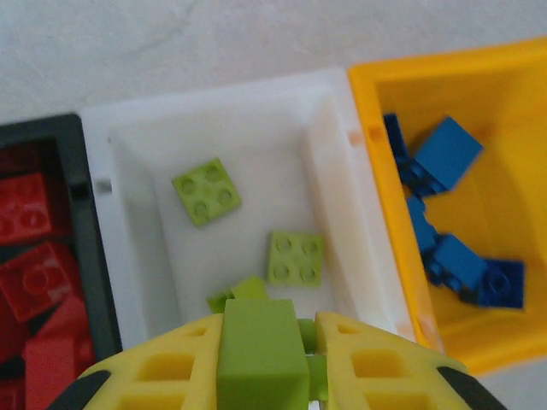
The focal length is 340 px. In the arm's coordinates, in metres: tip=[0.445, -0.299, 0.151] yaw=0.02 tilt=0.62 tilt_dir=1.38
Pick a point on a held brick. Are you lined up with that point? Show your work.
Held brick: at (261, 367)
Going straight down, the gripper lands at: (271, 333)
Offset right in the picture ≈ -0.007 m
Offset up in the picture ≈ 0.000 m
Picture right, in the arm's axes = (cos(yaw), sin(yaw)) = (cos(0.02), sin(0.02)) = (1.000, 0.020)
Picture up, in the arm's axes = (-sin(yaw), cos(yaw)) = (-0.020, 1.000)
Move = offset right * picture right + offset up * picture up = -0.007 * (1.000, 0.020) + 0.000 * (-0.020, 1.000) = (-0.007, 0.000) m
Target = tip + move = (0.445, -0.299) + (-0.007, 0.000) = (0.438, -0.299) m
Distance to move = sqrt((-0.007)^2 + 0.000^2) = 0.007 m
Lined up (within 0.02 m)? 0.007 < 0.02, so yes
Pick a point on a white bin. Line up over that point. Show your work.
White bin: at (222, 98)
Going straight down, the gripper lands at: (271, 333)
Offset right in the picture ≈ -0.014 m
Offset up in the picture ≈ 0.090 m
Picture right, in the arm's axes = (cos(yaw), sin(yaw)) = (cos(0.02), sin(0.02)) = (1.000, 0.020)
Picture up, in the arm's axes = (-sin(yaw), cos(yaw)) = (-0.020, 1.000)
Move = offset right * picture right + offset up * picture up = -0.014 * (1.000, 0.020) + 0.090 * (-0.020, 1.000) = (-0.016, 0.090) m
Target = tip + move = (0.445, -0.299) + (-0.016, 0.090) = (0.429, -0.209) m
Distance to move = sqrt((-0.016)^2 + 0.090^2) = 0.091 m
Lined up to begin with (within 0.02 m)? 0.091 >= 0.02, so no
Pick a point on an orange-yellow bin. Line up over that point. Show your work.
Orange-yellow bin: at (444, 64)
Going straight down, the gripper lands at: (271, 333)
Offset right in the picture ≈ 0.093 m
Offset up in the picture ≈ 0.114 m
Picture right, in the arm's axes = (cos(yaw), sin(yaw)) = (cos(0.02), sin(0.02)) = (1.000, 0.020)
Picture up, in the arm's axes = (-sin(yaw), cos(yaw)) = (-0.020, 1.000)
Move = offset right * picture right + offset up * picture up = 0.093 * (1.000, 0.020) + 0.114 * (-0.020, 1.000) = (0.091, 0.116) m
Target = tip + move = (0.445, -0.299) + (0.091, 0.116) = (0.536, -0.183) m
Distance to move = sqrt(0.091^2 + 0.116^2) = 0.147 m
Lined up to begin with (within 0.02 m)? 0.147 >= 0.02, so no
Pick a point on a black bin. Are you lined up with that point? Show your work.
Black bin: at (51, 128)
Going straight down, the gripper lands at: (271, 333)
Offset right in the picture ≈ -0.085 m
Offset up in the picture ≈ 0.075 m
Picture right, in the arm's axes = (cos(yaw), sin(yaw)) = (cos(0.02), sin(0.02)) = (1.000, 0.020)
Picture up, in the arm's axes = (-sin(yaw), cos(yaw)) = (-0.020, 1.000)
Move = offset right * picture right + offset up * picture up = -0.085 * (1.000, 0.020) + 0.075 * (-0.020, 1.000) = (-0.087, 0.073) m
Target = tip + move = (0.445, -0.299) + (-0.087, 0.073) = (0.358, -0.226) m
Distance to move = sqrt((-0.087)^2 + 0.073^2) = 0.114 m
Lined up (within 0.02 m)? 0.114 >= 0.02, so no
